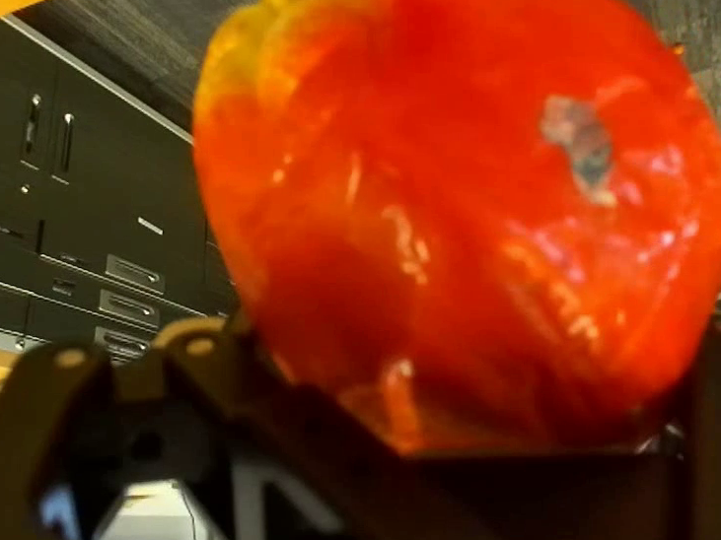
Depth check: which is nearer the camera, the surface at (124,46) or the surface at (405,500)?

the surface at (405,500)

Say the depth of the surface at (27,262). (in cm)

about 142 cm

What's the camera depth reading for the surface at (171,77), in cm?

about 199 cm

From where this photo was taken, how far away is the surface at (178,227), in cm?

about 185 cm

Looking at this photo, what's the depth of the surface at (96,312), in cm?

about 156 cm

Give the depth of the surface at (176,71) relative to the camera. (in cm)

about 197 cm

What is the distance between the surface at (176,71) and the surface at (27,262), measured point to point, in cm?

about 78 cm

